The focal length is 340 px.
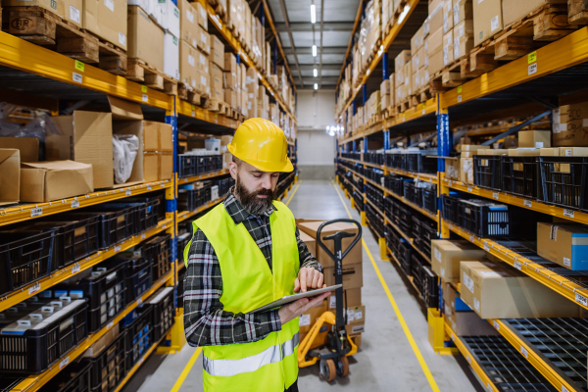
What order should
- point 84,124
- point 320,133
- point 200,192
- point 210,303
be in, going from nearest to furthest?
1. point 210,303
2. point 84,124
3. point 200,192
4. point 320,133

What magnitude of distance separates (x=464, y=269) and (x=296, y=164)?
18523mm

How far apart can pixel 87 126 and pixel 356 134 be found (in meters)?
9.45

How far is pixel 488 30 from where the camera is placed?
7.63 ft

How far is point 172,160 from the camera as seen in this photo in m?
3.49

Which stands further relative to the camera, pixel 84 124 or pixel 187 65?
pixel 187 65

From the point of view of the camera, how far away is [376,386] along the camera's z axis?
2869mm

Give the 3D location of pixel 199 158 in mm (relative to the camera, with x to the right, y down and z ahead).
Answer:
(-1180, -471, 4223)

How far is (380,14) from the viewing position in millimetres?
6016

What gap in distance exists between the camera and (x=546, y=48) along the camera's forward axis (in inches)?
72.7

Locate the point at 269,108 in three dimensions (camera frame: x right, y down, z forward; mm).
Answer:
(-689, -2420, 9336)

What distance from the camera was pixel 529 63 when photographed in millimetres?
2002

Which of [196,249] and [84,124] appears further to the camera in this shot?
[84,124]

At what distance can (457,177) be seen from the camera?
325cm

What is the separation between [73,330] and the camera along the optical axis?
206cm

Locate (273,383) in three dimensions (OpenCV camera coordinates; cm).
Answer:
(-9, 86, 154)

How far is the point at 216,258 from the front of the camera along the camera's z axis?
145 cm

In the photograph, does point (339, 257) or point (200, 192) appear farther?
point (200, 192)

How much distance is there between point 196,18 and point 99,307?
3.11 metres

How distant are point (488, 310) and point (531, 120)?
177 centimetres

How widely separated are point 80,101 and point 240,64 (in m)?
3.65

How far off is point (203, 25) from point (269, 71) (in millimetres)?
5749

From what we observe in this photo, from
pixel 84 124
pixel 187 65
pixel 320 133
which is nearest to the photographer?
pixel 84 124
